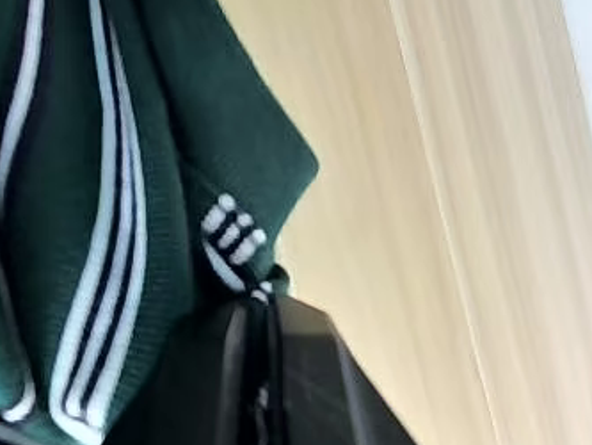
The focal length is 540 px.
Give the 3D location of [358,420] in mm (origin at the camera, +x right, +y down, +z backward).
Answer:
(7, 23, -63)

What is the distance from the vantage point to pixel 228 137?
101 mm

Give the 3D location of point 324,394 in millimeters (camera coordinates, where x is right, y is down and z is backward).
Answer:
(3, 21, -65)

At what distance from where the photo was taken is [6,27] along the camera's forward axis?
84mm

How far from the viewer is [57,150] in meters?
0.081

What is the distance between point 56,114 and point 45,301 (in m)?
0.030

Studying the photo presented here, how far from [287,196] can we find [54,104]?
0.154 feet

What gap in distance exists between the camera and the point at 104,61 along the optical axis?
89mm

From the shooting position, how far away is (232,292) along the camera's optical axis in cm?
8.9

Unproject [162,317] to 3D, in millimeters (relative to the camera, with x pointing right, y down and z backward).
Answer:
(-21, 15, -83)

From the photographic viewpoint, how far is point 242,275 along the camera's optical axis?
9.3 centimetres

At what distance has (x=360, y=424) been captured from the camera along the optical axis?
0.063 m

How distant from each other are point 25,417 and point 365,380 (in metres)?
0.051

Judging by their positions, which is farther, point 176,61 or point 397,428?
point 176,61

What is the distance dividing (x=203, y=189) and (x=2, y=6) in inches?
1.72

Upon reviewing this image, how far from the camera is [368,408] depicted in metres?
0.065

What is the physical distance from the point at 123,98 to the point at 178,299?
35 mm

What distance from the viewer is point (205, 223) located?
9.4 centimetres

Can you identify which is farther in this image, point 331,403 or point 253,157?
point 253,157

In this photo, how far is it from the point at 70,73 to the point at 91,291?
36mm
